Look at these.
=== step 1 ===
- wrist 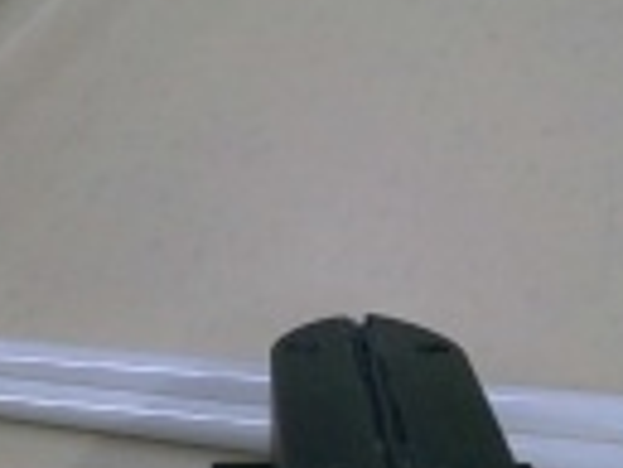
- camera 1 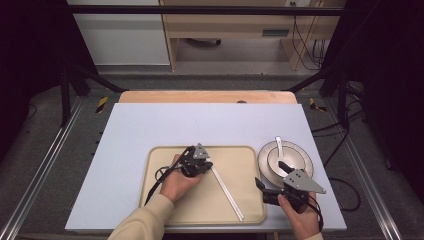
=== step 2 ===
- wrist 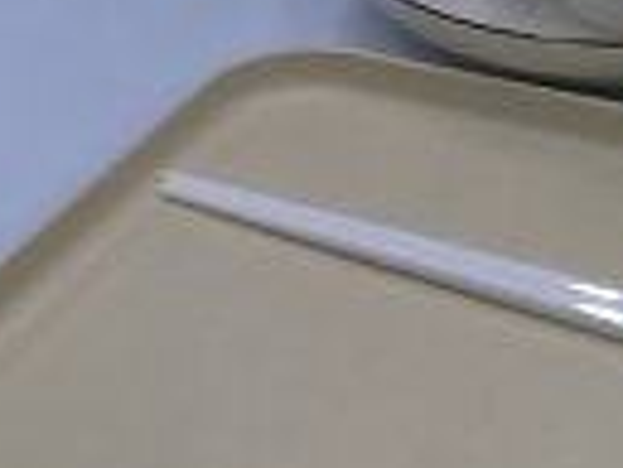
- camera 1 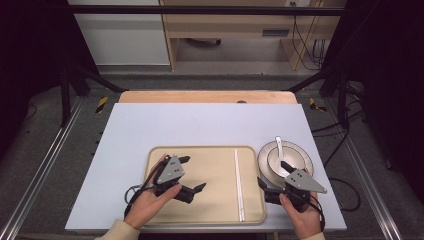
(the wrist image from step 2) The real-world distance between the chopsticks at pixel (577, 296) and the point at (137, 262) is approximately 10.8cm.
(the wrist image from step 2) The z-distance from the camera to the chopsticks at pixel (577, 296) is 24.6cm.
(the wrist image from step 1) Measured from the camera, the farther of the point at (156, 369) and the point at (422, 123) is the point at (422, 123).
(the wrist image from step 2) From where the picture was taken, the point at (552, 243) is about 26.3cm away.
